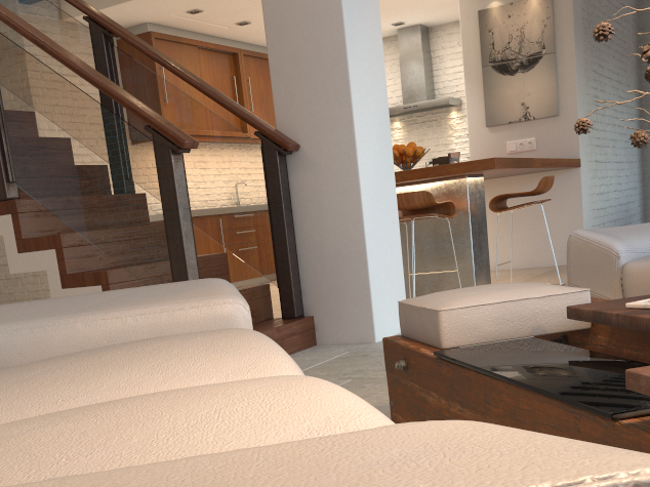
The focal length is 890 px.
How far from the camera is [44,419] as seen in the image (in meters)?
1.18

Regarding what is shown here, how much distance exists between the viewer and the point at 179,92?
5.00 meters

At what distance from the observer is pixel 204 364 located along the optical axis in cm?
157

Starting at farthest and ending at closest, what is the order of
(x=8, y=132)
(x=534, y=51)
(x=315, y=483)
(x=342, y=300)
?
(x=534, y=51) > (x=342, y=300) > (x=8, y=132) > (x=315, y=483)

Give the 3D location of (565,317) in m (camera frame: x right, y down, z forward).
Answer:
(0.60, 0.19, 2.27)

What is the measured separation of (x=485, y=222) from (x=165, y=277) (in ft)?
11.2

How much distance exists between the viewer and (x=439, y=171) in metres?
6.20

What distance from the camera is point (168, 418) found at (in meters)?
1.02

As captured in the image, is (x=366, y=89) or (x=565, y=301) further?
(x=366, y=89)

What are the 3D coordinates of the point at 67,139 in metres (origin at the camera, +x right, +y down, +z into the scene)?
(-1.19, -0.47, 4.23)

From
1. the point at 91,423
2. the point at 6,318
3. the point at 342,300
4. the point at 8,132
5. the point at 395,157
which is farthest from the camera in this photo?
the point at 395,157

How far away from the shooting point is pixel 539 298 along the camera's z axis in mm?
2252

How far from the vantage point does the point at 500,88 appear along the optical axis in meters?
8.50

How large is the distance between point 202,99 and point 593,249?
7895 millimetres

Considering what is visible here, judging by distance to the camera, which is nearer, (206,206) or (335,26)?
(335,26)

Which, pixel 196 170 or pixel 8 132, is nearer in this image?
pixel 8 132

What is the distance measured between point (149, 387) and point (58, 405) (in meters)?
0.15

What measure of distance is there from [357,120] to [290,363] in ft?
10.4

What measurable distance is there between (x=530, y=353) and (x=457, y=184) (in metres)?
4.71

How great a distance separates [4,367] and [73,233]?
2.26 metres

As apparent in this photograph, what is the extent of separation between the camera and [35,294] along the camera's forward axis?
8813 mm

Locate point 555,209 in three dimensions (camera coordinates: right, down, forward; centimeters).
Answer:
(208, -28, 835)

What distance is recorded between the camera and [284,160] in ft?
15.6
